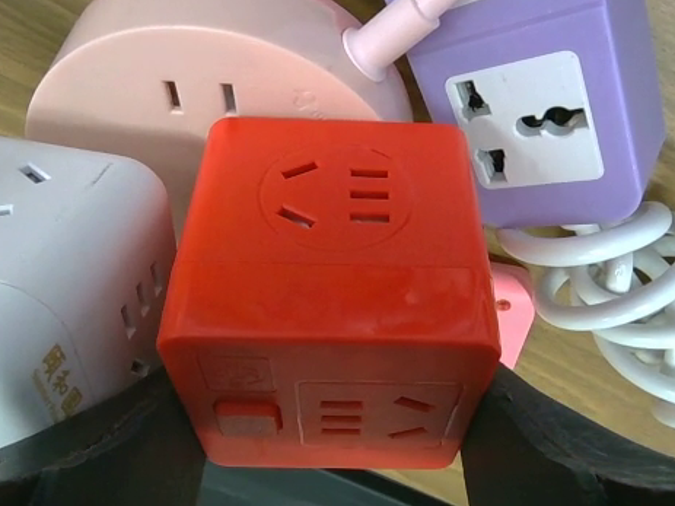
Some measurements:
If this photo were flipped horizontally, left to right, would the white cube at (10, 276) be on the left or right side of the red cube socket at (331, 269)?
A. left
B. right
B
If you're looking at the white cube at (10, 276) in the image and want to look at the purple power strip next, which way do you shift your gaze, left or right?
A. right
B. left
A
Which side of the pink round socket at (178, 57) is the purple power strip not on, left or right?
A. right
B. left
B
Shifting my gaze from the red cube socket at (331, 269) to the pink round socket at (178, 57) in this shot, do my eyes move right or left?
A. left
B. right
A
